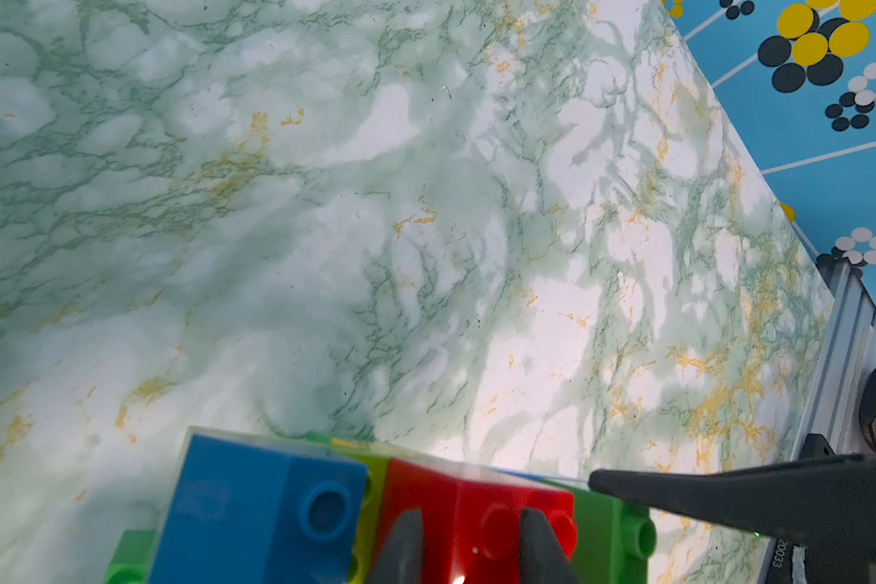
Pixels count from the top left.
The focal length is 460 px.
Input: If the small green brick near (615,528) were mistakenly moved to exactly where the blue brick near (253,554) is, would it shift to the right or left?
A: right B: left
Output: B
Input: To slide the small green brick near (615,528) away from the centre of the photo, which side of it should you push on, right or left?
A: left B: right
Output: A
